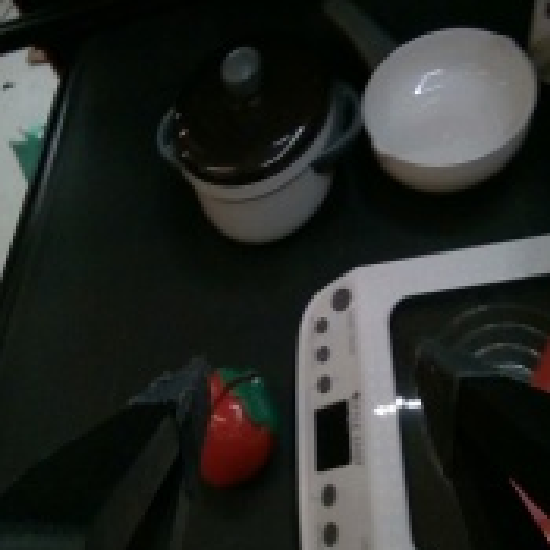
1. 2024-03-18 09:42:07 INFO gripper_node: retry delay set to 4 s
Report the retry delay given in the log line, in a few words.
4 s
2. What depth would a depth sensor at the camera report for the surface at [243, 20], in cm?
56.2
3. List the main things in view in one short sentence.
There is a lidded pot, a white pan, a red toy fruit or vegetable with a green top, and a white toy stove on a dark surface.
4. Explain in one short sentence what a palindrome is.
A palindrome is a word or phrase that reads the same forwards and backwards.
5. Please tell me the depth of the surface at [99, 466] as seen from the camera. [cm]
8.8
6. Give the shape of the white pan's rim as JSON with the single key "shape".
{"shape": "round"}
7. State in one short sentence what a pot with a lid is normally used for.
It is normally used for cooking food such as soups and stews.
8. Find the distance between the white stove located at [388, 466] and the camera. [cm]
24.4
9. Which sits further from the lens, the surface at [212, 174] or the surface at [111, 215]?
surface at [111, 215]
